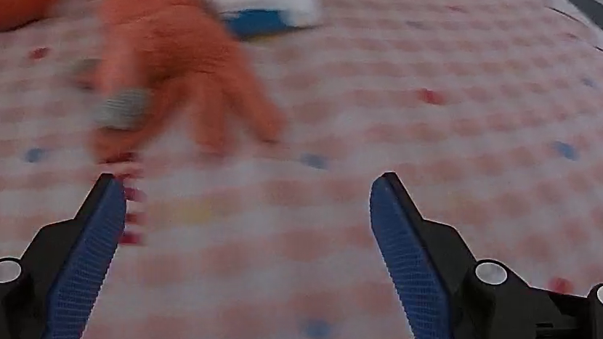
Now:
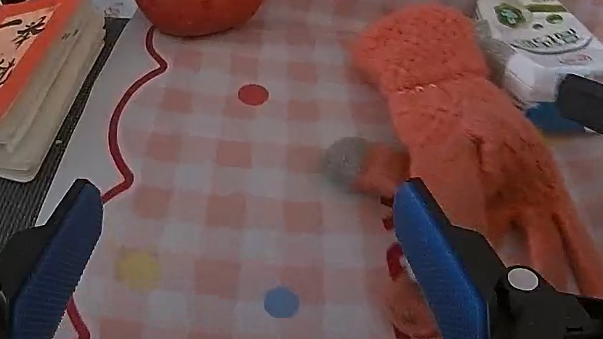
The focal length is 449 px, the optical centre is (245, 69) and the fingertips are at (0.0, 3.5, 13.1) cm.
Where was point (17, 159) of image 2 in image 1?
out of view
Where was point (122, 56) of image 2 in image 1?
out of view
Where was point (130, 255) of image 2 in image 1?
out of view
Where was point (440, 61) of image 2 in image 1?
[147, 2]
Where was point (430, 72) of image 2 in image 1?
[138, 10]
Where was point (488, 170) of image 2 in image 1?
[148, 54]
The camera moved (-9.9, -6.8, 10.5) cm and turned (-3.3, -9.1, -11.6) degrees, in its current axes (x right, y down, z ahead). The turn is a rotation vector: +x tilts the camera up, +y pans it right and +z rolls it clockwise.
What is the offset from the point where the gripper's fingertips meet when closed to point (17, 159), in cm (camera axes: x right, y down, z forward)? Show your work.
In image 1: out of view, so can't triangulate
Depth by eye ≈ 16.8 cm
Right of the camera ≈ -9.6 cm
Down from the camera ≈ 3.8 cm
Offset = (right, down, depth) − fingertips = (-9.6, 3.8, 16.8) − (0.0, 3.5, 13.1) = (-9.6, 0.3, 3.7) cm
Between the fingers? no
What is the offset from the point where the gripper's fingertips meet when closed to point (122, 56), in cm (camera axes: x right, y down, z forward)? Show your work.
In image 1: out of view, so can't triangulate
Depth by eye ≈ 23.9 cm
Right of the camera ≈ -6.8 cm
Down from the camera ≈ -0.7 cm
Offset = (right, down, depth) − fingertips = (-6.8, -0.7, 23.9) − (0.0, 3.5, 13.1) = (-6.8, -4.2, 10.8) cm
Between the fingers? no
